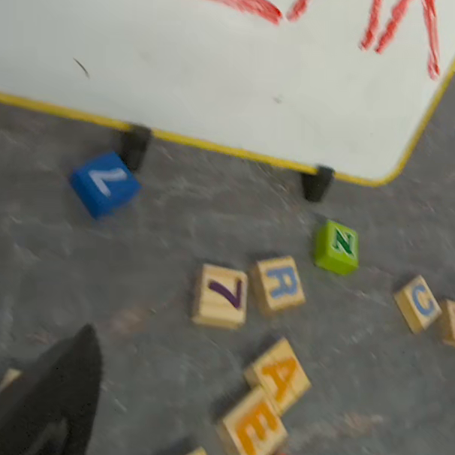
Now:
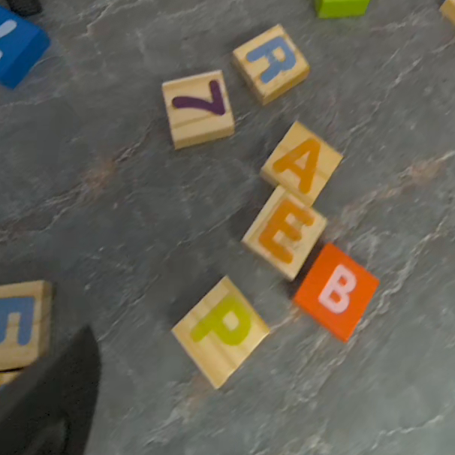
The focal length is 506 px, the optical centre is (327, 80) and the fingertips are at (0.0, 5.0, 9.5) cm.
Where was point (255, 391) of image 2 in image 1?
out of view
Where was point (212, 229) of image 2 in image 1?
[195, 403]
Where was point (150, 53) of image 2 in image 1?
[196, 237]
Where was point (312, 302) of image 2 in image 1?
out of view
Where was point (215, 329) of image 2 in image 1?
out of view
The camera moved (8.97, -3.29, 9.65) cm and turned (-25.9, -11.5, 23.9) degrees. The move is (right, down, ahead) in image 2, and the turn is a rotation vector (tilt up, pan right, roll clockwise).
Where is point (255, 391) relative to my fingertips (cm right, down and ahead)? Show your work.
Same point in image 1: out of view, so can't triangulate
Depth by eye ≈ 22.1 cm
Right of the camera ≈ -3.1 cm
Down from the camera ≈ 12.8 cm
Offset = (right, down, depth) - fingertips = (-3.1, 12.8, 22.1) - (0.0, 5.0, 9.5) = (-3.1, 7.8, 12.6) cm
Between the fingers? no
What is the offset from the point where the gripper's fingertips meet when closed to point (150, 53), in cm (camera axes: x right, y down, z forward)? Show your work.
Same point in image 1: (196, 237)
Lens distortion: small
Corrected for the turn = (196, 237) rotated by (25.9, 11.5, -23.9) degrees = (326, 24)
Disparity in x = 326 - 150 = 176 px
Pixels from centre = 326 - 327 = -1 px
Depth = (focal length · move right - pixels from centre · move ahead) / disparity = (506 · 8.97 - (-1) · 9.65) / 176 = (4538.82 - (-9.65)) / 176 = 4548.47 / 176 = 25.8 cm
Right of the camera = (x - centre x) · depth / focal length = (150 - 327) · 25.8 / 506 = -9.0 cm
Down from the camera = (y - centre y) · depth / focal length = (53 - 80) · 25.8 / 506 = -1.4 cm
Offset = (right, down, depth) - fingertips = (-9.0, -1.4, 25.8) - (0.0, 5.0, 9.5) = (-9.0, -6.4, 16.3) cm
Between the fingers? no
